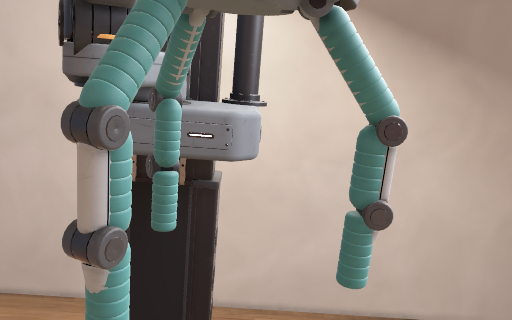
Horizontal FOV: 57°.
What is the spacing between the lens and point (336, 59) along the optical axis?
219 mm

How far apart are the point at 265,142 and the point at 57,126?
2.996 feet

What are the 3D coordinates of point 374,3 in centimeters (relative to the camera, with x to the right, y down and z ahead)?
(50.1, -66.1, 197.6)

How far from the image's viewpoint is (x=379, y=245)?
2170 mm

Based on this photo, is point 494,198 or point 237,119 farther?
point 494,198

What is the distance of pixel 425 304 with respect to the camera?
2227 mm

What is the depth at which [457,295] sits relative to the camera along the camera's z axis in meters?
2.221

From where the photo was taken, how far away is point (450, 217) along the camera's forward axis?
2151 mm

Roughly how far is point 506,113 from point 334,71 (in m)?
0.790

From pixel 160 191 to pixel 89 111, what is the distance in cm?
14.4

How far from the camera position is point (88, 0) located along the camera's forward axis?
57.2 cm

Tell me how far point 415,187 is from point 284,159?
611mm

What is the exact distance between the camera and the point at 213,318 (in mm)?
2101

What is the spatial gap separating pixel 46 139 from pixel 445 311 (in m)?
2.007

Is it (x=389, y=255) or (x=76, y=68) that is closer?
(x=76, y=68)

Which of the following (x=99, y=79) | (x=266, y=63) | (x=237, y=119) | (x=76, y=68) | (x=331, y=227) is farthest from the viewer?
(x=331, y=227)

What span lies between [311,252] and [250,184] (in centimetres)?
43.0

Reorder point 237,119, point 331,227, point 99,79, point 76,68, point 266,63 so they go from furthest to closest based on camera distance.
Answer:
point 331,227
point 266,63
point 237,119
point 76,68
point 99,79

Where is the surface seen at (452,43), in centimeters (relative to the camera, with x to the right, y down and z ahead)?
(84.5, -50.1, 201.1)

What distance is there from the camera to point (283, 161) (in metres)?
2.091

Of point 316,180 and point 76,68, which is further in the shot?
point 316,180

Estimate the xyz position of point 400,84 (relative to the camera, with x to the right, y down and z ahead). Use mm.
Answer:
(630, -329, 2039)

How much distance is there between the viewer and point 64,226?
83.77 inches
